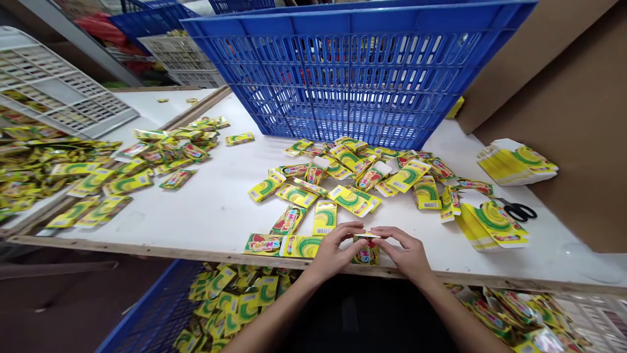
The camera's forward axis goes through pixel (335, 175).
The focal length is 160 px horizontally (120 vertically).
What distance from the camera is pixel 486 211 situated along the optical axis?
13.74 inches

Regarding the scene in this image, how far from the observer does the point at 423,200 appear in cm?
41.4

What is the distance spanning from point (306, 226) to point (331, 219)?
6.7 centimetres

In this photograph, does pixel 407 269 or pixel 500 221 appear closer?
pixel 407 269

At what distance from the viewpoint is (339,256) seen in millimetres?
275

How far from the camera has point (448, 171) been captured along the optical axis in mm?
451

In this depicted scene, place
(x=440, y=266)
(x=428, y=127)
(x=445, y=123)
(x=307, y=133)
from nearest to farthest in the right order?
(x=440, y=266), (x=428, y=127), (x=307, y=133), (x=445, y=123)

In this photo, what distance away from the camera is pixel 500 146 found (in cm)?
45.2

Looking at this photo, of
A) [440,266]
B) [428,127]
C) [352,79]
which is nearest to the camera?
[440,266]

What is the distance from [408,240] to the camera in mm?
286

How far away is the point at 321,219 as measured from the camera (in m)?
0.397

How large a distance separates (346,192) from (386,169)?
0.139 m

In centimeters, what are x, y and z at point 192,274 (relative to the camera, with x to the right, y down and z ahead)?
(-60.3, 55.6, 65.7)

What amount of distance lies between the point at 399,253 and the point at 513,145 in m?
0.521

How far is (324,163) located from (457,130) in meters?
0.624

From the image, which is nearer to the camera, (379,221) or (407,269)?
(407,269)

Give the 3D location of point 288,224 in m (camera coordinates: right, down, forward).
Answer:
(-0.118, 0.166, 0.396)

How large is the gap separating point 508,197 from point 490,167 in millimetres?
123

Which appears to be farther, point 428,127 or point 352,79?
point 428,127

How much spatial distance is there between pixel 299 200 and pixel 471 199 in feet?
1.428

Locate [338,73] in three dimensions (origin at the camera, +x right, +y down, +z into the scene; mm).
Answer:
(10, -324, 374)

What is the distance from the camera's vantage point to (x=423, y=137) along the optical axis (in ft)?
1.662

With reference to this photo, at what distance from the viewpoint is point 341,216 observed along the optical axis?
0.420 meters
